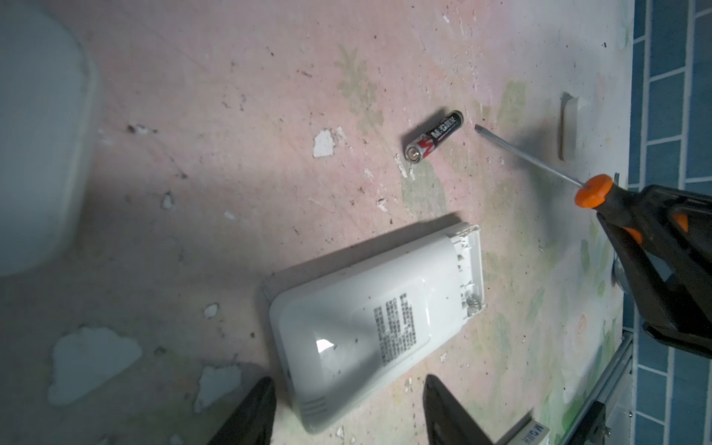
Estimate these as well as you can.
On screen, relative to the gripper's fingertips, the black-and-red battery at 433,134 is higher.
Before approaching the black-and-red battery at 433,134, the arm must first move 2 inches right and 3 inches up.
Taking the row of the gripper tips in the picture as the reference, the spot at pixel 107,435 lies below it.
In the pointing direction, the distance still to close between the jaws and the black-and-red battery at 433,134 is 3 inches.
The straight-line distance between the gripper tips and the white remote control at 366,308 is 1 inch.
